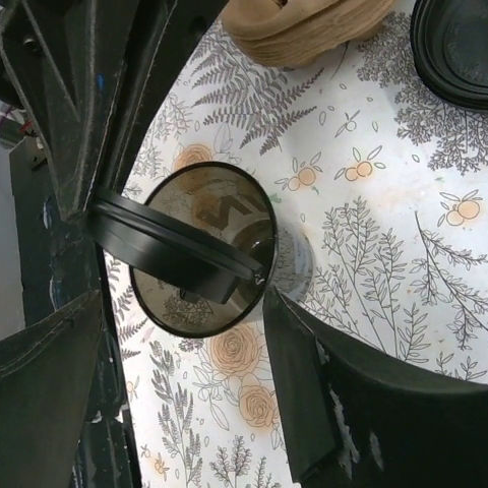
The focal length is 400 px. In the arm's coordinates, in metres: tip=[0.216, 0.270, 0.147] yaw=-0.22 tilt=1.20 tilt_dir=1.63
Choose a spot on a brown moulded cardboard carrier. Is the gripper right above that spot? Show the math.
Brown moulded cardboard carrier: pixel (298, 25)
Spot straight below the gripper: (182, 299)
Gap right in the picture: about 0.032 m
Gap up in the picture: about 0.154 m
Picture right, in the arm's axes = (cos(yaw), sin(yaw)) = (cos(-0.22), sin(-0.22)) = (0.976, -0.218)
Picture up, in the arm's axes = (-sin(yaw), cos(yaw)) = (0.218, 0.976)
Move = gap right * picture right + gap up * picture up = 0.032 * (0.976, -0.218) + 0.154 * (0.218, 0.976) = (0.065, 0.143) m
New position = tip + move = (0.216, 0.270) + (0.065, 0.143) = (0.281, 0.413) m
Distance to move = sqrt(0.065^2 + 0.143^2) = 0.157 m
Lined up (within 0.02 m)? 0.157 >= 0.02, so no
